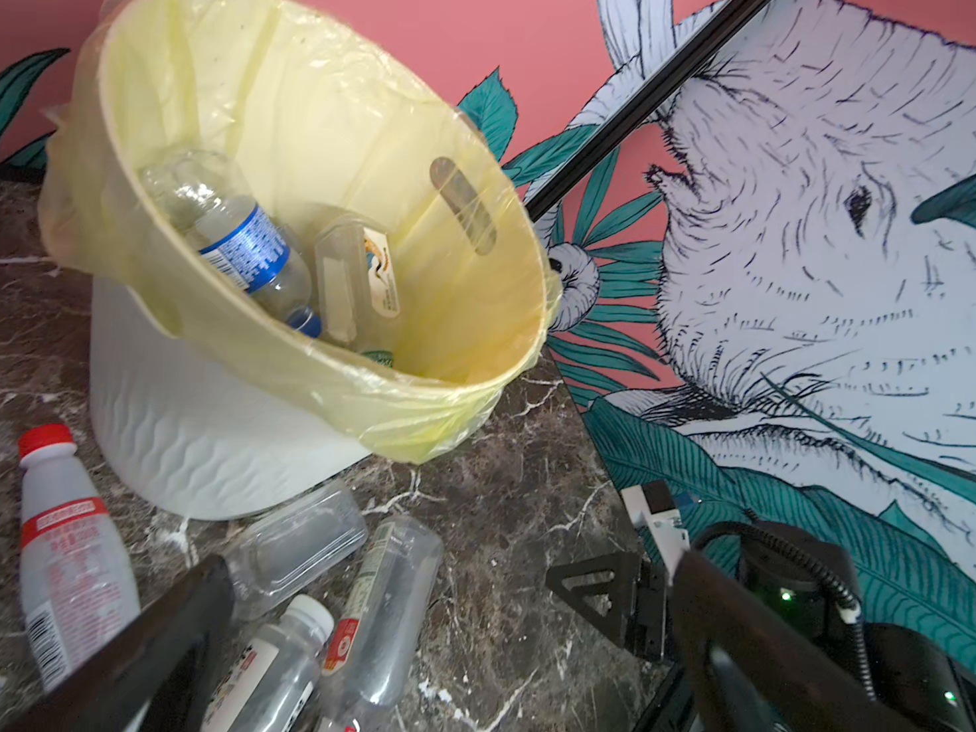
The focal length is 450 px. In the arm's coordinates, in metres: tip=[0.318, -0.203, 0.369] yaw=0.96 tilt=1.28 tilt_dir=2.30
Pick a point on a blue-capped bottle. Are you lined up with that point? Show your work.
Blue-capped bottle: pixel (198, 186)
Where the gripper would land if it went straight down: (147, 698)
Error right in the image: about -0.098 m (measured parallel to the ground, though from here the point appears right of the landing spot)
Error up in the image: about 0.231 m
Image right, in the arm's axes = (cos(yaw), sin(yaw)) = (cos(0.96), sin(0.96)) = (0.574, 0.819)
Image up, in the arm's axes = (-sin(yaw), cos(yaw)) = (-0.819, 0.574)
Move = error right * image right + error up * image up = -0.098 * (0.574, 0.819) + 0.231 * (-0.819, 0.574) = (-0.245, 0.052) m
New position = tip + move = (0.318, -0.203) + (-0.245, 0.052) = (0.073, -0.151) m
Length of the move = sqrt((-0.245)^2 + 0.052^2) = 0.250 m
Lined up (within 0.02 m)? 0.250 >= 0.02, so no
